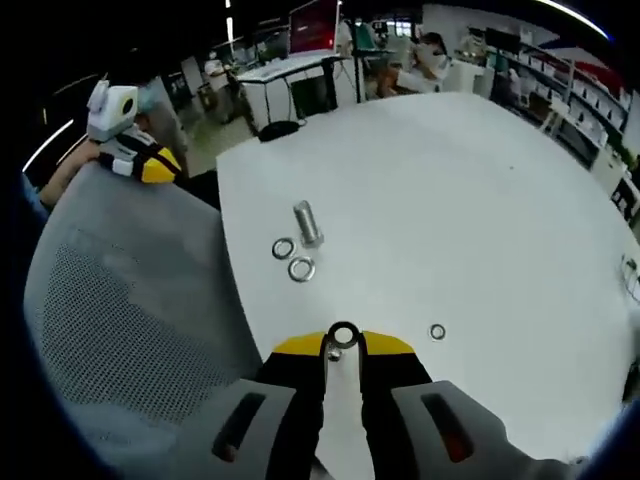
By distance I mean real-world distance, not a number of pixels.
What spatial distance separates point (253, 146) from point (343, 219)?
372mm

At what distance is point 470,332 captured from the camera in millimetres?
190

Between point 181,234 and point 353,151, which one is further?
point 353,151

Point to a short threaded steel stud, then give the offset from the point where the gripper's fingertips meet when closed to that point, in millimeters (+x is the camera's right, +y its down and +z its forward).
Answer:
(307,222), offset (-43, -75, 121)

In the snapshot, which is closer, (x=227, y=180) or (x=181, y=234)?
(x=181, y=234)

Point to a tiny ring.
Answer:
(437, 331)

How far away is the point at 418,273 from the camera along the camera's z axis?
0.243 m

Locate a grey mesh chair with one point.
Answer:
[120,300]

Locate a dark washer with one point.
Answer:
(344, 334)

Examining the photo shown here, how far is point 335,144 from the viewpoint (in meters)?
0.439

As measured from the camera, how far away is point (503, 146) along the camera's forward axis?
0.405m

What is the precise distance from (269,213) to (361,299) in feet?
0.664

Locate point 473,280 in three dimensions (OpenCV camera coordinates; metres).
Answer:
(0.178, 0.053, 0.226)

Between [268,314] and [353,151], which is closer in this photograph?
[268,314]

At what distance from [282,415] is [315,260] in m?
0.231

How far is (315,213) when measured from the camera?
0.320 meters

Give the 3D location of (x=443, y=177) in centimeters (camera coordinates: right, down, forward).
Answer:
(20.0, -11.4, 34.1)

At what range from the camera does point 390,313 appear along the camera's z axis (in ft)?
0.722

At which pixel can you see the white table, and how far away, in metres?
(450, 200), 0.306 metres

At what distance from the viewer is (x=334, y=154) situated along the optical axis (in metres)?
0.413

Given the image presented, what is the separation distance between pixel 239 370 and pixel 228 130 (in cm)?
346.6

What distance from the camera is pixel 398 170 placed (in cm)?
36.0
